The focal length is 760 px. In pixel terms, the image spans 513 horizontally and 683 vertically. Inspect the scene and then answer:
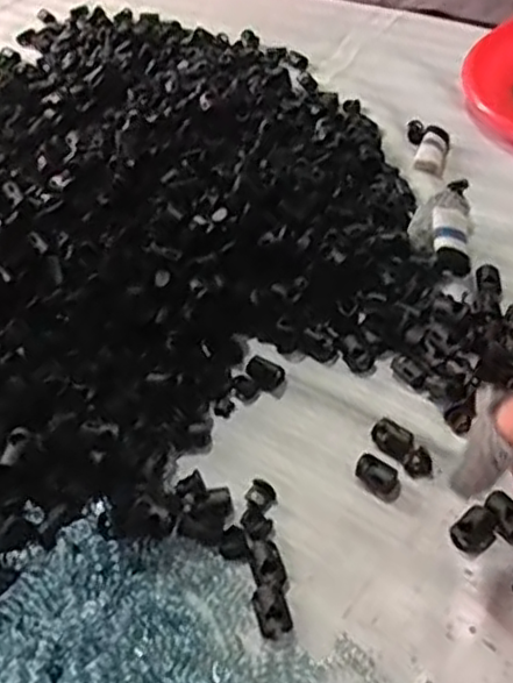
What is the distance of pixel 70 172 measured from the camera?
0.44 meters

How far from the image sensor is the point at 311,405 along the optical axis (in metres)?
0.40

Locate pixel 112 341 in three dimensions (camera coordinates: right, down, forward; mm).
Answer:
(-74, -1, 399)

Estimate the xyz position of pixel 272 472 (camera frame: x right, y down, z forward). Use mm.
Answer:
(8, 64, 380)

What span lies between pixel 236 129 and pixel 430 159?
0.14 m

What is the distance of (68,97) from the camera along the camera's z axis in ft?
1.69

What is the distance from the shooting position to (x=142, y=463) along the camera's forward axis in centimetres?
37.3

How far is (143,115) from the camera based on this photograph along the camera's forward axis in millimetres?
485

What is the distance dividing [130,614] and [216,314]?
16.2 centimetres

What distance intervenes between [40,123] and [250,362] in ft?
0.72

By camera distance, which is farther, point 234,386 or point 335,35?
point 335,35

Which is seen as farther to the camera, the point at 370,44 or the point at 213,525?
the point at 370,44

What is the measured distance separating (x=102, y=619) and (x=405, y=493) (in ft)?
0.48

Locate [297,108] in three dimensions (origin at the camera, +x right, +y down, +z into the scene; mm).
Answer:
(30, -173, 548)

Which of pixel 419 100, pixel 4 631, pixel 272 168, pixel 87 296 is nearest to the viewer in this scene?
pixel 4 631

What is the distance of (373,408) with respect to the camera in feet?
1.29

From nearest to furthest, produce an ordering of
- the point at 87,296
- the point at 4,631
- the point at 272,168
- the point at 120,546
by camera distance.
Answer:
the point at 4,631 → the point at 120,546 → the point at 87,296 → the point at 272,168

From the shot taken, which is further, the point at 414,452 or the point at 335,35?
the point at 335,35

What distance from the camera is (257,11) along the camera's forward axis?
2.355 ft

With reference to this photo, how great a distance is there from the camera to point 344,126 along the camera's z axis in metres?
0.54

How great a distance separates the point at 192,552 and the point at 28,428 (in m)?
0.09

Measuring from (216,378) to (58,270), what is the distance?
0.10 meters

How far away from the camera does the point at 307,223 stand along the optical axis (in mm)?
439
